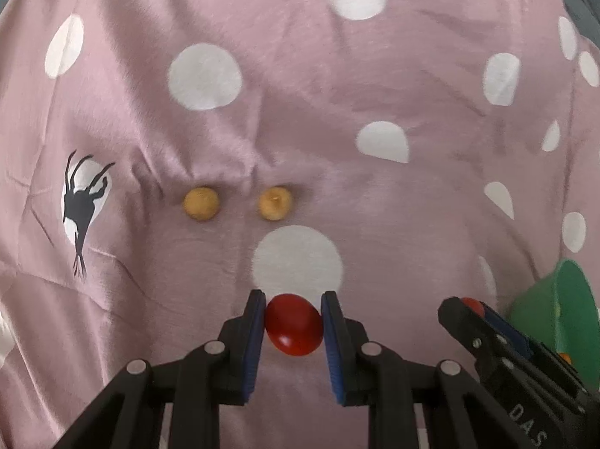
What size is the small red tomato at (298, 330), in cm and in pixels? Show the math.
Actual size ~ 3.1 cm
Edge pixels: (269, 301), (316, 348)
Size in pixels = sqrt((316 - 269)**2 + (348 - 301)**2) = 66 px
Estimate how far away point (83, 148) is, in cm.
16.2
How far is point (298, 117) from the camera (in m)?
0.23
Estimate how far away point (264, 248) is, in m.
0.20
